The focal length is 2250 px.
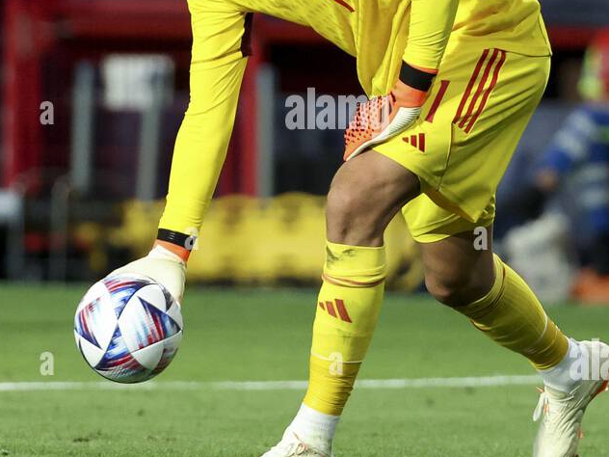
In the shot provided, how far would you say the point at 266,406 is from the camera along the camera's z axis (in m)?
9.05

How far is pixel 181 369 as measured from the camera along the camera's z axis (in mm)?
10762

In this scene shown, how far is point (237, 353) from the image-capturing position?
11641 mm

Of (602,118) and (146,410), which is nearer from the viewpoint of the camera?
(146,410)

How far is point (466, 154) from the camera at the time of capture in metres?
6.75

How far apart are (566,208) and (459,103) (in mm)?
9982

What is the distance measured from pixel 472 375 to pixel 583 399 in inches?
137

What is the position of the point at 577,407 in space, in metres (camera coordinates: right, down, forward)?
(0.87, 0.57, 7.14)

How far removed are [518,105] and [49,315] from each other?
7417 millimetres

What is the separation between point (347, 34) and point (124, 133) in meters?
12.3

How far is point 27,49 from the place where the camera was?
1855 centimetres

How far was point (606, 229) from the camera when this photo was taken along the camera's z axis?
52.8 ft

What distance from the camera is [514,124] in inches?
273

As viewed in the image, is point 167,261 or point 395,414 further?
point 395,414

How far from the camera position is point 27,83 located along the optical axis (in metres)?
18.6

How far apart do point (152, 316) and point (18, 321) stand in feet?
23.0

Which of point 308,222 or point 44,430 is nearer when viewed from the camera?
point 44,430

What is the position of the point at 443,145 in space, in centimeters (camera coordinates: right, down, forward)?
(41, -25, 664)

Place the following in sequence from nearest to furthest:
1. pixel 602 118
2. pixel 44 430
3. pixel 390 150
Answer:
1. pixel 390 150
2. pixel 44 430
3. pixel 602 118

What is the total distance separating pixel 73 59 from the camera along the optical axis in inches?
760

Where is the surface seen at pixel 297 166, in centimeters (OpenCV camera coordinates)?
(-6, -49, 1754)

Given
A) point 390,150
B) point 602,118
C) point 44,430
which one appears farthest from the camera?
point 602,118

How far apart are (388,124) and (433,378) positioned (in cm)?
415
